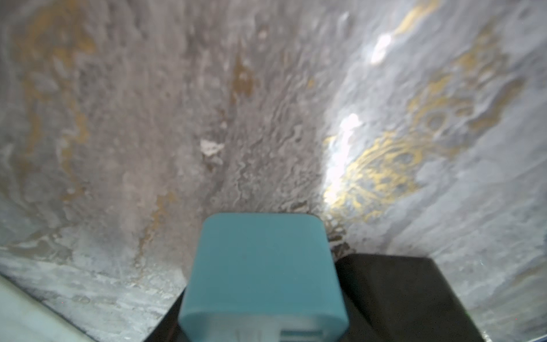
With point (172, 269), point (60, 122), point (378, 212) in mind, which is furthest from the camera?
point (172, 269)

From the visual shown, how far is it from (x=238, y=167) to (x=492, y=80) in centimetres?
6.9

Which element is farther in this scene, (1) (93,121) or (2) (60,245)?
(2) (60,245)

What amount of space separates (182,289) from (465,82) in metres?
0.14

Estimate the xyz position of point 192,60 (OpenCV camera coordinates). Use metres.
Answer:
(-0.019, -0.024, 0.044)

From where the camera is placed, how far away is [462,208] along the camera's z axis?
0.07m

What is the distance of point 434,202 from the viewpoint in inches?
2.89

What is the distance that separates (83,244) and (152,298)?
0.05m

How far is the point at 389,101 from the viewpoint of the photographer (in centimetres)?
5.1

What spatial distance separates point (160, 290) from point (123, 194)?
7.1 cm

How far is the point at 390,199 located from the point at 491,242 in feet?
0.19

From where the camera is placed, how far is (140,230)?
0.08 m

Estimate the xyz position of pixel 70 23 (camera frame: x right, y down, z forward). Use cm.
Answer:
(-4.4, -3.0, 3.9)

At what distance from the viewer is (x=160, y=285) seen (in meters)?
0.11

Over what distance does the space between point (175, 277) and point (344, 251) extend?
88 millimetres

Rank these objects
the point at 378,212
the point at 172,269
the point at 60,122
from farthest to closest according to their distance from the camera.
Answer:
the point at 172,269
the point at 378,212
the point at 60,122

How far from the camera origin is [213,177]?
0.06 meters

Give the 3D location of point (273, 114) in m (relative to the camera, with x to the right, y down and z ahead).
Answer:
(0.000, -0.014, 0.053)

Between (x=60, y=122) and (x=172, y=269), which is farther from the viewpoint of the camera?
(x=172, y=269)

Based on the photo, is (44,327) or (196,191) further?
(44,327)

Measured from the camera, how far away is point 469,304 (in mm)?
124

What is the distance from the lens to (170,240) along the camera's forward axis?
0.08 m

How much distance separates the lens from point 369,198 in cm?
7.2
